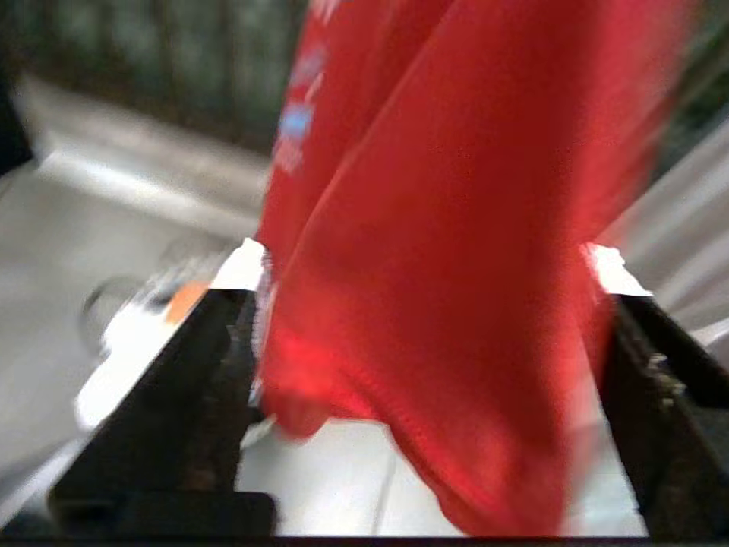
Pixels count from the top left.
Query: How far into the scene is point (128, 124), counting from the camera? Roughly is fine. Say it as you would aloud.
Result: one hundred nine centimetres
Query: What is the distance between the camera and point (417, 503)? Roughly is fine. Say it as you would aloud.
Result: ninety-nine centimetres
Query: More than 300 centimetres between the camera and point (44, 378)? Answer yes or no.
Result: no
